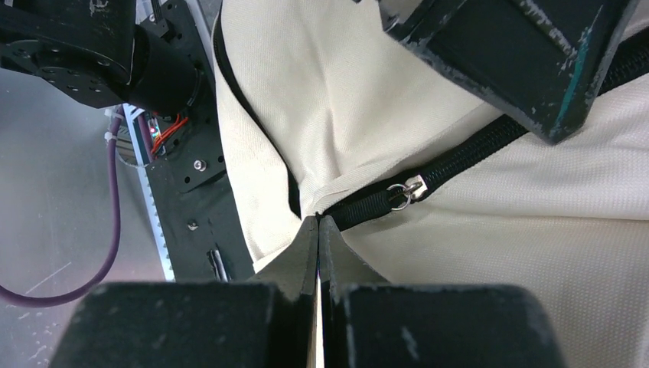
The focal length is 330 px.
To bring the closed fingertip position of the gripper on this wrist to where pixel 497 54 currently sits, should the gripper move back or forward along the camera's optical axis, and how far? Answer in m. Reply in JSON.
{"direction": "back", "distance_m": 0.053}

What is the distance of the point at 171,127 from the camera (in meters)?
0.31

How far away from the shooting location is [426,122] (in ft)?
0.61

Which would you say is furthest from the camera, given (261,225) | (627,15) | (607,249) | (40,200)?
(40,200)

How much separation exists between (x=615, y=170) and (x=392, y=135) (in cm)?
10.3

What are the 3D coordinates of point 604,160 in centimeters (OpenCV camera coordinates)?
(12.4, -1.1, 14.5)

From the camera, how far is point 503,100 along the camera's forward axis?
0.352 feet

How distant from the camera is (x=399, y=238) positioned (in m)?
0.19

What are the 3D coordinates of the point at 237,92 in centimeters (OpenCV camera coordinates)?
(-5.5, -5.9, 21.2)

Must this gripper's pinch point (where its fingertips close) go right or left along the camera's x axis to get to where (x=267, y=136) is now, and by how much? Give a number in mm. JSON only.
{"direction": "left", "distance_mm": 35}

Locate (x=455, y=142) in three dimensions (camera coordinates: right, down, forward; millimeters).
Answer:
(71, -23, 175)

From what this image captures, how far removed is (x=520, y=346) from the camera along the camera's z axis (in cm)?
3.0

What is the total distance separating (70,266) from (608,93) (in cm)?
46.9

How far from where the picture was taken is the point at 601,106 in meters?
0.14

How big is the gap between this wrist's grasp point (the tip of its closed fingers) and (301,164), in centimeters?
7.9

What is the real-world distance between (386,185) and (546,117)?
0.289ft

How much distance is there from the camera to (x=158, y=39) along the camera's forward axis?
269mm

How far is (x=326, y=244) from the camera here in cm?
10.6

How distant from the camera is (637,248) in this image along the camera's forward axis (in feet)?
0.46

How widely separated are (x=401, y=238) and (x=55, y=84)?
241 millimetres

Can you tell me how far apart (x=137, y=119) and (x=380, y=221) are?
0.940 feet

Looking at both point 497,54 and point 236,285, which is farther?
point 497,54

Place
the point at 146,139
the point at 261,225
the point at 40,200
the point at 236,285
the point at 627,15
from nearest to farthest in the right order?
the point at 236,285, the point at 627,15, the point at 261,225, the point at 146,139, the point at 40,200

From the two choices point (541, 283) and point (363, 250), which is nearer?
point (541, 283)

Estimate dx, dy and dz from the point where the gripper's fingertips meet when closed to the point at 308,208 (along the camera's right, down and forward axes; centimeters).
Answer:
(-0.7, -0.2, 6.0)

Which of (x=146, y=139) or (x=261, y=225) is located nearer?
(x=261, y=225)

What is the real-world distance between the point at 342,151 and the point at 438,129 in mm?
59
